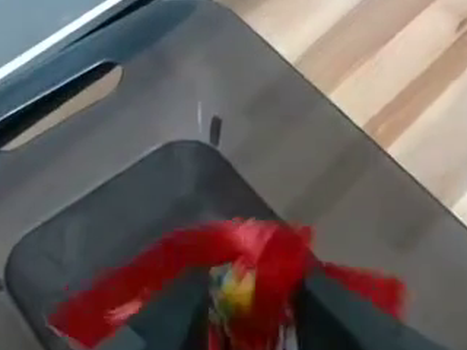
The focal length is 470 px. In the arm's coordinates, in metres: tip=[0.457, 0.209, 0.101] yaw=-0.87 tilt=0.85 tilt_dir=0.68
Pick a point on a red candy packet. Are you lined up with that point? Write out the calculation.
Red candy packet: at (245, 283)
Where the gripper would land if it went straight down: (255, 289)
Offset right in the image ≈ -0.003 m
Offset up in the image ≈ -0.002 m
Image right, in the arm's axes = (cos(yaw), sin(yaw)) = (cos(-0.87), sin(-0.87)) = (0.645, -0.764)
Image up, in the arm's axes = (-sin(yaw), cos(yaw)) = (0.764, 0.645)
Move = offset right × image right + offset up × image up = -0.003 × (0.645, -0.764) + (-0.002) × (0.764, 0.645) = (-0.003, 0.001) m
Target = tip + move = (0.457, 0.209) + (-0.003, 0.001) = (0.454, 0.210) m
Distance to move = √((-0.003)² + 0.001²) = 0.003 m
Lined up (within 0.02 m)? 0.003 < 0.02, so yes
